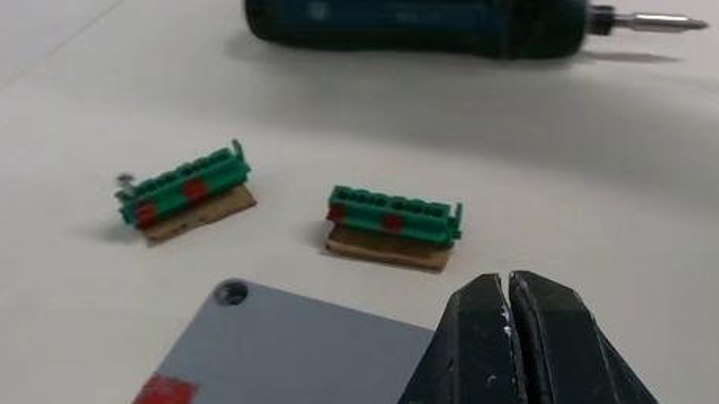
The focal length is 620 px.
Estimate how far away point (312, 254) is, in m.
0.215
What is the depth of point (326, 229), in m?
0.223
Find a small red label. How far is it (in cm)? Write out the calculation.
Location: (162, 401)
Edges: (136, 396), (189, 400)
Size in pixels = √((189 − 136)² + (400 − 396)²) = 53 px
Real size ≈ 1.1 cm
Distance from the camera = focal length × real size / size in pixels = 620 × 1.1 / 53 = 12.9 cm
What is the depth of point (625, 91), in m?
0.297
